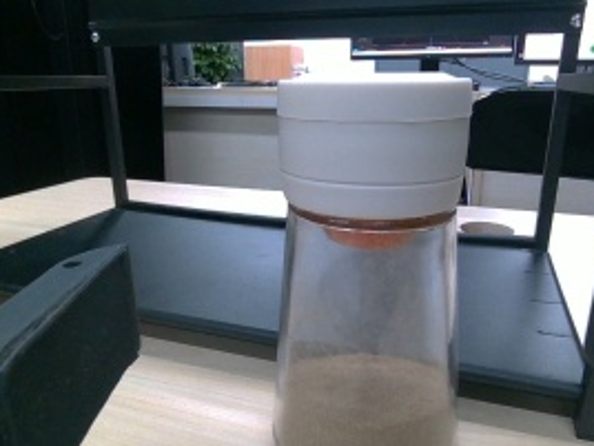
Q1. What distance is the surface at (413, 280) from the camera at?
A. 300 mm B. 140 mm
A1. B

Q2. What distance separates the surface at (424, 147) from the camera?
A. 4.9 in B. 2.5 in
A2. A

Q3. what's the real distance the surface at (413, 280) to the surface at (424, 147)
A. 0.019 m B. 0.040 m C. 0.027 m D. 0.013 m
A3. B

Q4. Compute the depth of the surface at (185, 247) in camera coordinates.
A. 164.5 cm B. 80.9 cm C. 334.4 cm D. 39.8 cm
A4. D

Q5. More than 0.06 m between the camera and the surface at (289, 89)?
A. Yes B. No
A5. A

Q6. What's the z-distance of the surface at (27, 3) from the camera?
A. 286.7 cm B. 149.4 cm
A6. B

